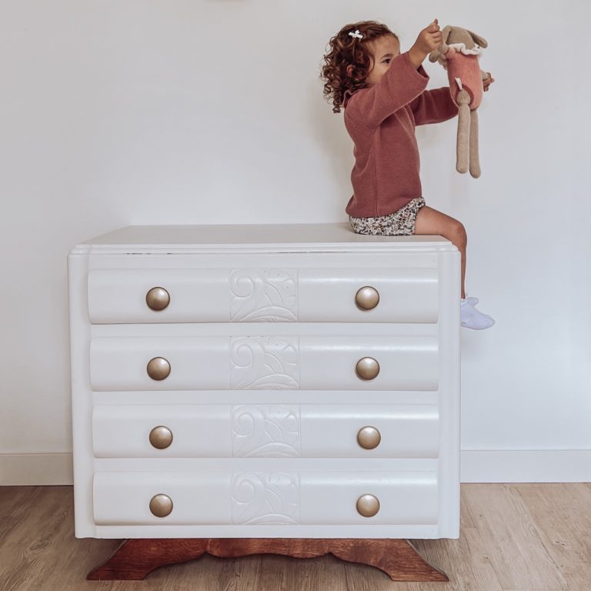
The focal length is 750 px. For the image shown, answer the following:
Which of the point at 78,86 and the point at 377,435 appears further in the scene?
the point at 78,86

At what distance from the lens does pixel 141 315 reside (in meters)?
1.56

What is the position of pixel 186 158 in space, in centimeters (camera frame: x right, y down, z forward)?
(-29, -37, 201)

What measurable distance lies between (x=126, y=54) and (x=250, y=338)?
2.96 feet

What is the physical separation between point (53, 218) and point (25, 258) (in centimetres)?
14

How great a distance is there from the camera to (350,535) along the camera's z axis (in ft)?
5.21

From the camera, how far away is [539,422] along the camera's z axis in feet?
6.84

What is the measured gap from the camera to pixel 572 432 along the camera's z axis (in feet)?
6.85

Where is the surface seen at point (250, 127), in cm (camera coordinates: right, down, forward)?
(-12, -45, 199)

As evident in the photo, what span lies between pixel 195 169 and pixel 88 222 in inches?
12.9

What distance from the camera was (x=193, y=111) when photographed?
1.99 metres

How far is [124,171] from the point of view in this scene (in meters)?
2.01

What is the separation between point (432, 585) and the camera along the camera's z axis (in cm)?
159

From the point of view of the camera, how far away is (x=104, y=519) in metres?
1.60

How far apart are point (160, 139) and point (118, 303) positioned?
0.62 meters

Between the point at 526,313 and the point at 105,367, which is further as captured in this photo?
the point at 526,313

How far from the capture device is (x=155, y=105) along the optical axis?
1.99 m

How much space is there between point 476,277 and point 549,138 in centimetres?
41

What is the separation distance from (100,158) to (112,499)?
917 mm

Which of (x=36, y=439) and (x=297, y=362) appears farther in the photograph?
(x=36, y=439)

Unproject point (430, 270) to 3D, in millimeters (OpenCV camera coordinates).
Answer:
(279, -52, 1544)
